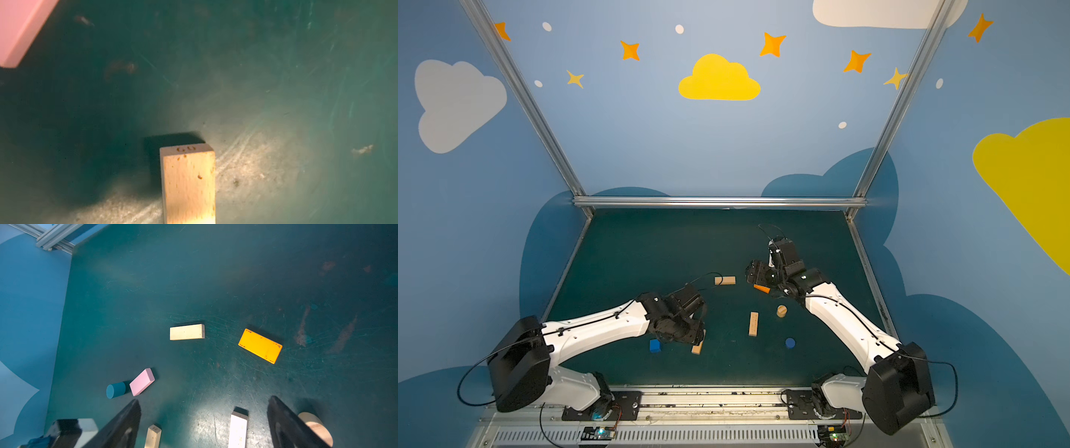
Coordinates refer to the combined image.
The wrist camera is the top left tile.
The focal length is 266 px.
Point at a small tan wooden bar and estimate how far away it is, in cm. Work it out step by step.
Position in the image: (188, 218)
Edges: (164, 222), (215, 219)
Size in the image = sqrt((215 - 164)^2 + (222 - 219)^2) = 51 px
Physical size: about 2.4 cm
Depth = focal length * physical size / size in the image = 266 * 2.4 / 51 = 12.5 cm
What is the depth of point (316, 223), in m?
0.162
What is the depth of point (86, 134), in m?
0.124
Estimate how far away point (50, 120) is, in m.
0.120
